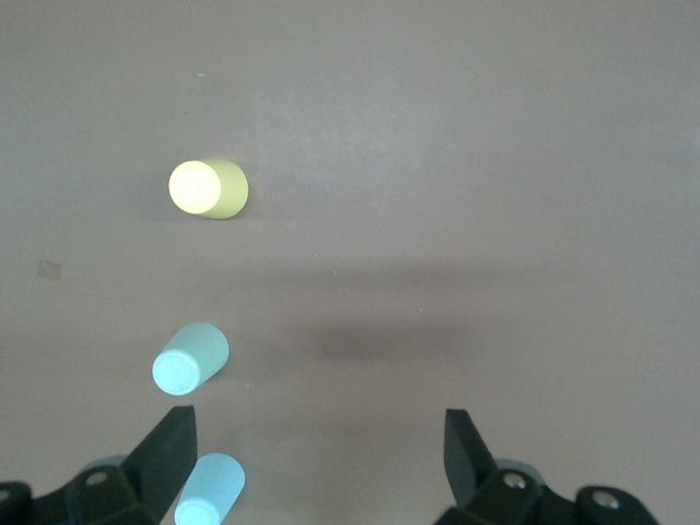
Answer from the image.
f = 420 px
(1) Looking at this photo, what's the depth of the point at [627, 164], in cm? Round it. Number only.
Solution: 53
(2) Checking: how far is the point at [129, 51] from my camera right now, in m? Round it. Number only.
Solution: 0.51
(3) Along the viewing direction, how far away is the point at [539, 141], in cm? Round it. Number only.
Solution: 52
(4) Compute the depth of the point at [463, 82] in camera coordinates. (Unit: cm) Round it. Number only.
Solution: 51
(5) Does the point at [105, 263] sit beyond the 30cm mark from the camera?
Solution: yes
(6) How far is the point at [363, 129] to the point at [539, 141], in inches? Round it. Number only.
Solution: 9
